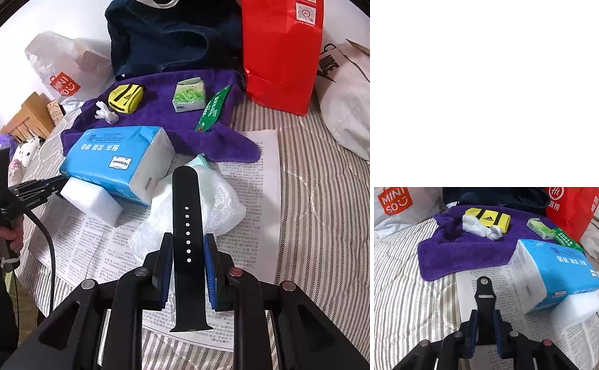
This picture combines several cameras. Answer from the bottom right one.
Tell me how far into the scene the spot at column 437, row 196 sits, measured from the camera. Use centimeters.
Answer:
26.3 cm
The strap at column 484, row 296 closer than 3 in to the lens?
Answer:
nope
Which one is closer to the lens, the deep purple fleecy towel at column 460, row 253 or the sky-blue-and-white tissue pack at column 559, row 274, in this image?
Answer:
the sky-blue-and-white tissue pack
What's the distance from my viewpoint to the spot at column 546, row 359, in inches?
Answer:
2.0 in
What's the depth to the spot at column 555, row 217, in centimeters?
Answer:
29.4 cm
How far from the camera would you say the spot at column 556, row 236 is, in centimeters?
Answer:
25.7 cm
